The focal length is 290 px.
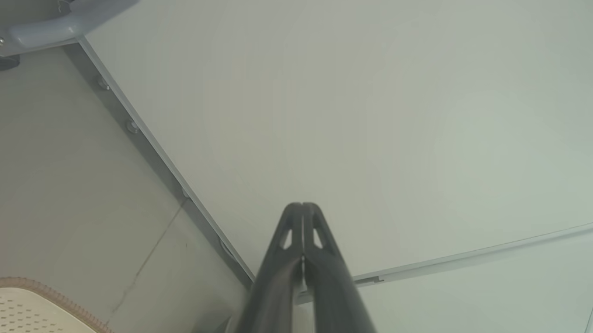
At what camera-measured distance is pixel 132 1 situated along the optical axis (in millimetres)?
503

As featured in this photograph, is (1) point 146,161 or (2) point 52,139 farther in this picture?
(1) point 146,161

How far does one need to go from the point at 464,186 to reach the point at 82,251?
81.4 cm

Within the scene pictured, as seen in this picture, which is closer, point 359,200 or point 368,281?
point 359,200

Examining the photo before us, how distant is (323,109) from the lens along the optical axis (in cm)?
59.9

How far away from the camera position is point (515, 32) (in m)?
0.485

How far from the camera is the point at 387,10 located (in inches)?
19.10

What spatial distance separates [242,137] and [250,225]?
0.287 meters

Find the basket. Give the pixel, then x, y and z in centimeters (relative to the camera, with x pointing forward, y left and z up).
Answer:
(20, 323), at (32.1, 32.4, -18.5)

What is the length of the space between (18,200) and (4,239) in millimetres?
62

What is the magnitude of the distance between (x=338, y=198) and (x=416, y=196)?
197 millimetres

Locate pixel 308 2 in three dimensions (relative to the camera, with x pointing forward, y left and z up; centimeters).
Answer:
(48.8, -2.1, 28.2)

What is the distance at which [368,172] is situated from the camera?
2.237 feet

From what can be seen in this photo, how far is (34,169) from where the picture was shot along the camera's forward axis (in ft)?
1.516

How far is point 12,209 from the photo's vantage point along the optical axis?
418 mm

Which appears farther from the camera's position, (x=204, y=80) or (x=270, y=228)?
(x=270, y=228)

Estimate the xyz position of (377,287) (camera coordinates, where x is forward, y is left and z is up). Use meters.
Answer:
(0.922, -0.266, -0.400)

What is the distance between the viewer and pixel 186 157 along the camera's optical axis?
2.292 feet
